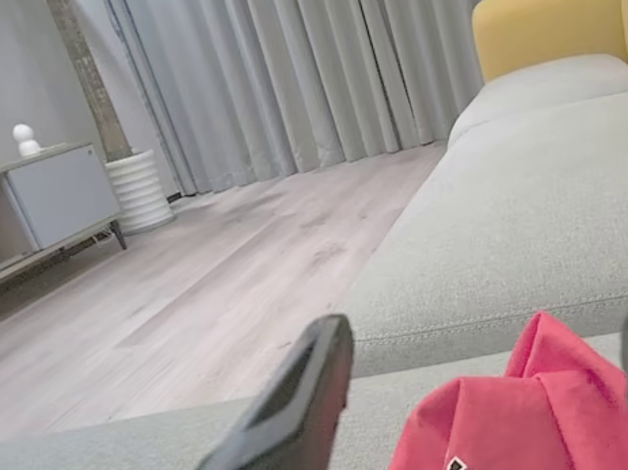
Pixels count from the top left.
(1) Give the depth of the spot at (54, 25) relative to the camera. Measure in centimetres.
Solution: 344.1 centimetres
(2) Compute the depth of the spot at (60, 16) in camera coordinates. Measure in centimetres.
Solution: 339.8 centimetres
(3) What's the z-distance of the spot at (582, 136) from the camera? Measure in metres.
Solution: 1.025 metres
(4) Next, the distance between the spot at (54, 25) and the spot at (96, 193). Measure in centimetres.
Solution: 87.2 centimetres
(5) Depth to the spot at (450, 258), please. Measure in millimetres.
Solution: 692 millimetres
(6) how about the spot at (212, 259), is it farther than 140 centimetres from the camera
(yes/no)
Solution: Yes
